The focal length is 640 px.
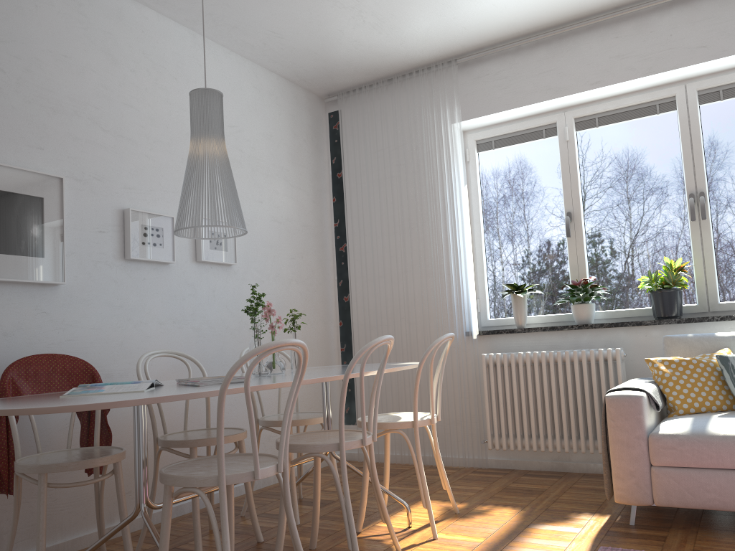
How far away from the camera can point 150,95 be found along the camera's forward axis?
365cm

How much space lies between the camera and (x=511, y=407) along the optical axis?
4.11m

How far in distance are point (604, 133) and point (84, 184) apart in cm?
328

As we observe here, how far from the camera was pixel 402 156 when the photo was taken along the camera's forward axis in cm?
475

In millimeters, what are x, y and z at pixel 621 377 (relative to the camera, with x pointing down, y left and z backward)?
(532, -1493, -3744)

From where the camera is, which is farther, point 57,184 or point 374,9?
point 374,9

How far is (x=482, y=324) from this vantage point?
4.66 metres

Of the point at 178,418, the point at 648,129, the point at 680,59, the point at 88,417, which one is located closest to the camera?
the point at 88,417

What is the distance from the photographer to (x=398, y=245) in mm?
4715

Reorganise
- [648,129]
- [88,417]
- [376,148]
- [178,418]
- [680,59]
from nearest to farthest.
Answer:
[88,417] < [178,418] < [680,59] < [648,129] < [376,148]

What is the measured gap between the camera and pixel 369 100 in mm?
4903

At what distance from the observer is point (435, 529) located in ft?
9.40

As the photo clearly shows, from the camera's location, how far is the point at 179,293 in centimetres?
370

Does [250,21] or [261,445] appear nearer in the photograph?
[250,21]

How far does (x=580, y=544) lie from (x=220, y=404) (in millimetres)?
1703

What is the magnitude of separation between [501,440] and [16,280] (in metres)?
2.95

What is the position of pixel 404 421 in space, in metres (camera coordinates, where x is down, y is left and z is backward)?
(0.63, -0.17, -2.99)

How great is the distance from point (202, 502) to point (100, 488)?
41.1 inches

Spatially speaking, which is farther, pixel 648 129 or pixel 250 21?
pixel 648 129

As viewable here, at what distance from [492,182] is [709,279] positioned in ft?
5.25

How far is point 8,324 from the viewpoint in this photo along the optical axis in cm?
283

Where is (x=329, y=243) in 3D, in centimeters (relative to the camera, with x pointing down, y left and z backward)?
(-34, 30, -509)

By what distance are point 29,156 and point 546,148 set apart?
3261 mm
